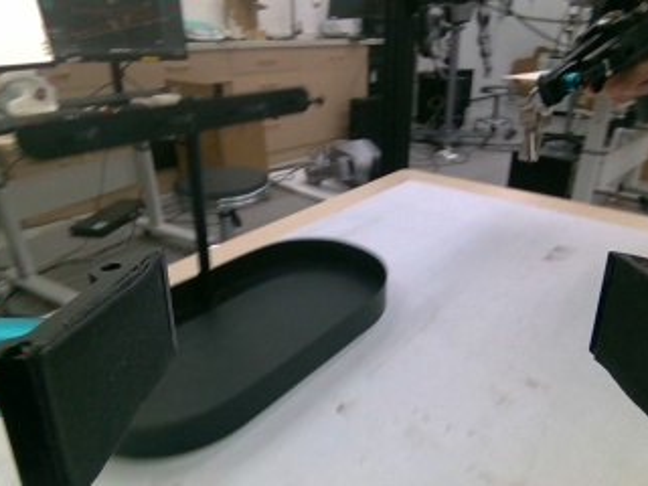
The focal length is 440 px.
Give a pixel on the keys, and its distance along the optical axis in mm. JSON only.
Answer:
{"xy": [529, 120], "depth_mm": 402}

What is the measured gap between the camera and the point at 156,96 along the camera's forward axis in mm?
1710

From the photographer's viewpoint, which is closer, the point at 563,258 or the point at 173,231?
the point at 563,258

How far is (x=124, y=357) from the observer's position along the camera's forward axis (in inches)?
2.95

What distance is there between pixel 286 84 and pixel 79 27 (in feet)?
5.399

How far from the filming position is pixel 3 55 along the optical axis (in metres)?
1.386

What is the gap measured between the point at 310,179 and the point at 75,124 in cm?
248.9

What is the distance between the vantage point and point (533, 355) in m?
0.355

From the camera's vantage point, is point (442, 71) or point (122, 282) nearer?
point (122, 282)

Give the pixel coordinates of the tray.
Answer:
(355,304)

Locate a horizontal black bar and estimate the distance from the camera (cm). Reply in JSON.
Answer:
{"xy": [160, 112], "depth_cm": 32.3}

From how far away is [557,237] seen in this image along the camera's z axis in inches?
21.89

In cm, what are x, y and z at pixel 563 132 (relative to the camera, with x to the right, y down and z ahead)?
(220.3, -101.3, 394.0)

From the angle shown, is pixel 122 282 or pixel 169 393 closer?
pixel 122 282

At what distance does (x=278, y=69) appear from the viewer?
118.52 inches

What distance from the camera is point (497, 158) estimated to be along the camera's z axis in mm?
3370

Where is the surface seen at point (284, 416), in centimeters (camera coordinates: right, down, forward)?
(-2.7, 12.0, 30.6)

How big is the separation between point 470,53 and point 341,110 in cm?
202.6

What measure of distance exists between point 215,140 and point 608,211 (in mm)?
1897

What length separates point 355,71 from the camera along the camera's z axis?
353.9 centimetres
